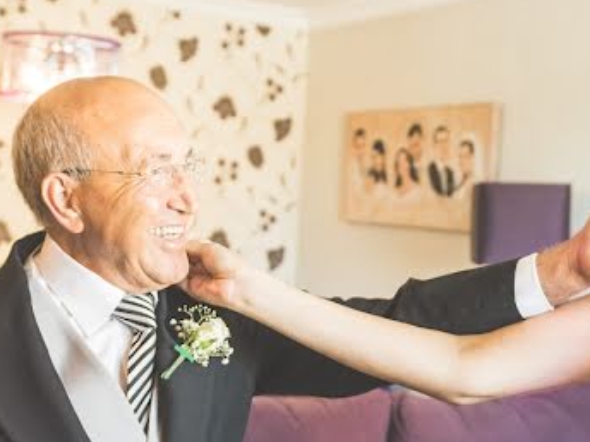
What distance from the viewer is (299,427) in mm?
2797

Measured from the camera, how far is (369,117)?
530 centimetres

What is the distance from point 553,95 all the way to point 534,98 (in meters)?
0.10

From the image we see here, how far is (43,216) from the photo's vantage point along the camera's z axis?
1.57 metres

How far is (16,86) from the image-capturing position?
437cm

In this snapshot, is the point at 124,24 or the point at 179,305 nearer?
the point at 179,305

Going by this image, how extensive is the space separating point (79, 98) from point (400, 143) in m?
3.66

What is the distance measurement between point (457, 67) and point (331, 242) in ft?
4.32

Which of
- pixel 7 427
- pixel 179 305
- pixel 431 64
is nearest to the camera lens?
pixel 7 427

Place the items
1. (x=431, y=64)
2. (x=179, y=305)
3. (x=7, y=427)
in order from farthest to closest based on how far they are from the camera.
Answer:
(x=431, y=64)
(x=179, y=305)
(x=7, y=427)

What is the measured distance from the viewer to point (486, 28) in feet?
15.2

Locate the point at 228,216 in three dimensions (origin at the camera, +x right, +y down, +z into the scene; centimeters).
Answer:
(-37, -2, 567)

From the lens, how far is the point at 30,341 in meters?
1.43

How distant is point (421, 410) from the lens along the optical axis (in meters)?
2.98

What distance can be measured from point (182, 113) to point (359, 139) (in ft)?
3.20

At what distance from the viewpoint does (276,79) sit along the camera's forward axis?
5814 mm

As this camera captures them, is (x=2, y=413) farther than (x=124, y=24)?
No

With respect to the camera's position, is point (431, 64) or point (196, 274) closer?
point (196, 274)

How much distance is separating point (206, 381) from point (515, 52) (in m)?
3.31

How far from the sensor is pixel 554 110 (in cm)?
427

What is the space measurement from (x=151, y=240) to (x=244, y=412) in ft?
1.11

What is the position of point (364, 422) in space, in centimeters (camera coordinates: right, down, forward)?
(21, 60, 291)

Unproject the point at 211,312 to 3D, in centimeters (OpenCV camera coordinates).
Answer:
(-13, 14, 154)
